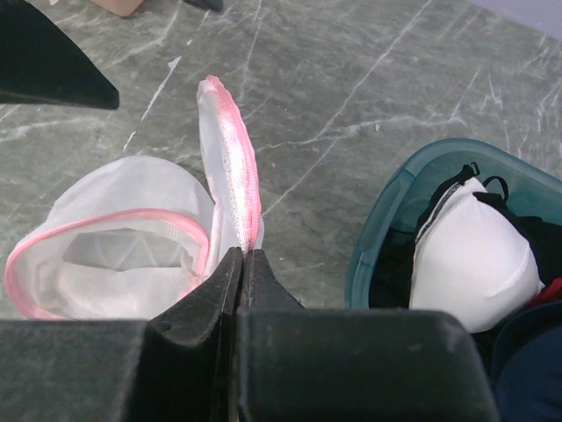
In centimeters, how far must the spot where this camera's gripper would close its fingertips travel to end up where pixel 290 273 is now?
26.2

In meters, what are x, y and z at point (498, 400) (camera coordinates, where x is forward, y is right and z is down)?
(0.337, 0.187, 0.164)

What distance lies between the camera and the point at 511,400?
1.099 ft

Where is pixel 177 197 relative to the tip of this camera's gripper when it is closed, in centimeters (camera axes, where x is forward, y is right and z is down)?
(19.7, -8.2, -3.1)

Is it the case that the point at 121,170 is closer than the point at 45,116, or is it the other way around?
the point at 121,170

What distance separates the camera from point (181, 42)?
469 millimetres

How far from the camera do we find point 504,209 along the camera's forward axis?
37.0cm

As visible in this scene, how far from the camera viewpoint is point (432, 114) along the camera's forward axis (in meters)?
0.489

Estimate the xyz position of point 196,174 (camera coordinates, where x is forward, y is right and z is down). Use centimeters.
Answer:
(42.2, -9.5, -4.1)

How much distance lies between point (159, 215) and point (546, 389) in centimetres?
35.8

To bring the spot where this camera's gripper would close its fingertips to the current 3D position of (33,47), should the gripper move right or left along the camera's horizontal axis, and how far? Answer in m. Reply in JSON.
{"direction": "left", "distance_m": 0.101}

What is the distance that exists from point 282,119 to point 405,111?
157 mm

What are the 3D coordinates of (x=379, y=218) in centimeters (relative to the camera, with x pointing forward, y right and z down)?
(35.3, 9.0, 0.7)

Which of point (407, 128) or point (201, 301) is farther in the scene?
point (407, 128)

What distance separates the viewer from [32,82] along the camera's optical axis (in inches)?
6.50

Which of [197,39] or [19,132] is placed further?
[197,39]

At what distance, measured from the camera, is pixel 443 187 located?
36.4 centimetres

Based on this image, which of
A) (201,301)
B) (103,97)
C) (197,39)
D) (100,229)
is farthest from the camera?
(197,39)

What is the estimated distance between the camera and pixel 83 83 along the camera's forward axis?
182 millimetres

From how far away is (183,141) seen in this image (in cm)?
43.2

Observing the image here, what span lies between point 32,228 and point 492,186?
476 millimetres

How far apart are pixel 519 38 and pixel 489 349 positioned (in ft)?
1.454

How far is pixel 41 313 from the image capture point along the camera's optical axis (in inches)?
13.05

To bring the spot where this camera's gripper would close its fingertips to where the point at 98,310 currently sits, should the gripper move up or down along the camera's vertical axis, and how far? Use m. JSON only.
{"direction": "down", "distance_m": 0.076}

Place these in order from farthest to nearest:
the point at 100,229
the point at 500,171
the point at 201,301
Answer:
the point at 500,171, the point at 100,229, the point at 201,301

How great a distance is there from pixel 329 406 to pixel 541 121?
60.0 cm

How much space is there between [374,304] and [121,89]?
1.205 feet
